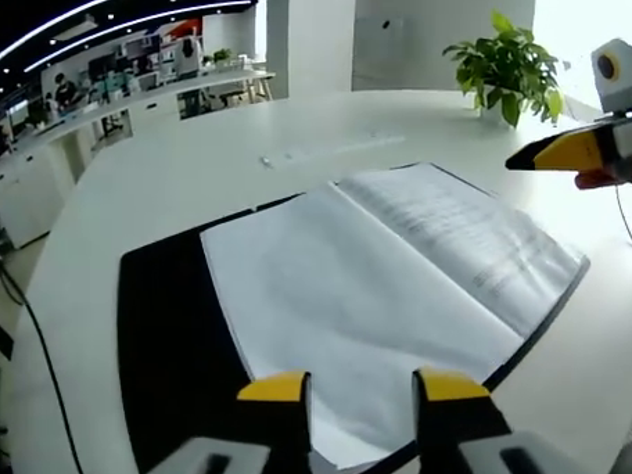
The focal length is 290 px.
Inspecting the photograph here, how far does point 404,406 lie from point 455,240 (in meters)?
0.184

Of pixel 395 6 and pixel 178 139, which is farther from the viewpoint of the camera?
pixel 395 6

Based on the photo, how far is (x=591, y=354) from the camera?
0.501 feet

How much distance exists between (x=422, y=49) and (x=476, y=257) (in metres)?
3.079

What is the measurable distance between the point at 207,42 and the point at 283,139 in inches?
279.28

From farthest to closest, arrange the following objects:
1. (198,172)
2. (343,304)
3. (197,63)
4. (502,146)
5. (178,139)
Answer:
(197,63) → (178,139) → (502,146) → (198,172) → (343,304)

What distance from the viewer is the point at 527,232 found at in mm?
282

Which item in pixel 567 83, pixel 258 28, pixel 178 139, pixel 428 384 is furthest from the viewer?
pixel 258 28

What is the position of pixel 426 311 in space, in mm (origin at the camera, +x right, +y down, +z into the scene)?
(86, 59, 215)

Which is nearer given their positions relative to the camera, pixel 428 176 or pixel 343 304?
pixel 343 304

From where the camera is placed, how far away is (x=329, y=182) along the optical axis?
16.37 inches

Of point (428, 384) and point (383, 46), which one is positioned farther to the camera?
point (383, 46)

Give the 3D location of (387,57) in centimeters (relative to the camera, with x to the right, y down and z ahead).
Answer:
(73.9, -205.9, 281.0)

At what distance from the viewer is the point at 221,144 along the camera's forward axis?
59.3 cm

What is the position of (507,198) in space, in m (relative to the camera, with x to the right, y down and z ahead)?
(0.283, -0.059, 0.364)

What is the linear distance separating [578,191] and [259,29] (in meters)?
6.964

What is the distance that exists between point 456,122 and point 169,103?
6.618ft

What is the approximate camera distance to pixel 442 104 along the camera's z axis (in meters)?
0.947

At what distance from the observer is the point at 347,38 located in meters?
2.490

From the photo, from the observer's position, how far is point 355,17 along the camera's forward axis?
2.938 m

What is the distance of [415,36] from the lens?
2427 millimetres

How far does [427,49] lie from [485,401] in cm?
321.9

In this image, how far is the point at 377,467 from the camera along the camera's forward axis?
0.129 m
